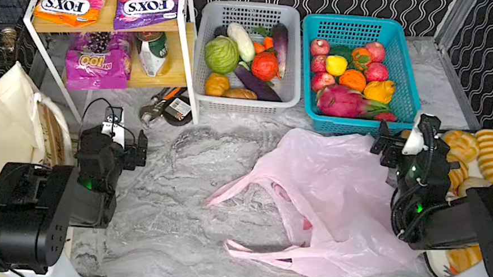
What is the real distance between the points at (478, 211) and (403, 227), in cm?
21.9
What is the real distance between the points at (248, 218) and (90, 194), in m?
0.367
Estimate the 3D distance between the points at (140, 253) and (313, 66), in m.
0.628
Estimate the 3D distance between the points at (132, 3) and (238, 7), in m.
0.444
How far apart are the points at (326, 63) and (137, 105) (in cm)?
49.7
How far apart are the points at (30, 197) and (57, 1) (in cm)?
39.6
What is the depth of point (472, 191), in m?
0.530
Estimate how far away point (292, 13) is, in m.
1.157
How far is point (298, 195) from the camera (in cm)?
87.3
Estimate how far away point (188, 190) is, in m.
0.939
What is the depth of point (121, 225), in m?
0.887
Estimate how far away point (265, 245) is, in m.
0.864
